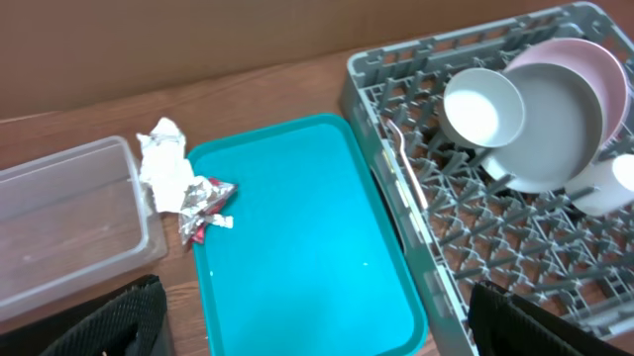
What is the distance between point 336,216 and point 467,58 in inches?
15.80

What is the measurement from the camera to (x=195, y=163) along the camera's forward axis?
0.562m

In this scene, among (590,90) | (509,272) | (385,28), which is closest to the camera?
(590,90)

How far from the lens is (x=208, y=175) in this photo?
553mm

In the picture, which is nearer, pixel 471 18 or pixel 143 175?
pixel 143 175

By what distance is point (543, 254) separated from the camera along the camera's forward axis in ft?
1.634

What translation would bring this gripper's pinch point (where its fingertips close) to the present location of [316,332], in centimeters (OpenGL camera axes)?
(-0.1, -18.8, -36.5)

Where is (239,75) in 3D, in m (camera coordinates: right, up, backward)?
(-0.157, 0.207, -0.644)

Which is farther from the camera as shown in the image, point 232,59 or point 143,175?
point 232,59

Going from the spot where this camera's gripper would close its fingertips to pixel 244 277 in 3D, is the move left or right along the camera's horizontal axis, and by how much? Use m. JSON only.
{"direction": "left", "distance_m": 0.111}

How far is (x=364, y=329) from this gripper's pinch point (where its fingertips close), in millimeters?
416

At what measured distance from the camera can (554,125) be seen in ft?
1.458

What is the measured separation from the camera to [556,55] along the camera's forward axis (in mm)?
466

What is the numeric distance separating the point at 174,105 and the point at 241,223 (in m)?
0.278

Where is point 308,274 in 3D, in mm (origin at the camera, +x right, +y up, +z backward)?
(-14, -146, -491)

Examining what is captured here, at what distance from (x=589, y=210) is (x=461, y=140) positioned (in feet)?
0.792

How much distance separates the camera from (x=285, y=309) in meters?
0.472

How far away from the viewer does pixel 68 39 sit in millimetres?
500

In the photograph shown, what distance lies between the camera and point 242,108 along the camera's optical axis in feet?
2.014

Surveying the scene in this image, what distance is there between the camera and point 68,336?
6.0 centimetres

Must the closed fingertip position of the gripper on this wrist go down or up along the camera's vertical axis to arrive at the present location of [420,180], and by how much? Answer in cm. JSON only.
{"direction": "up", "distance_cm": 3.1}

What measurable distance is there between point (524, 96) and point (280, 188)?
15.86 inches

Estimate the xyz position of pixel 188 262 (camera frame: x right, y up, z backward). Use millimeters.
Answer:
(-201, -131, -499)

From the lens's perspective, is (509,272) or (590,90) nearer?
(590,90)

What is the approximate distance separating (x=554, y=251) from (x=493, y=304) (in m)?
0.532

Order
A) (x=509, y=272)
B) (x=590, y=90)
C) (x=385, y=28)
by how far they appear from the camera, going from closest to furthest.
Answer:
(x=590, y=90) → (x=509, y=272) → (x=385, y=28)

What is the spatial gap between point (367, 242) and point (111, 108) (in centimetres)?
53.9
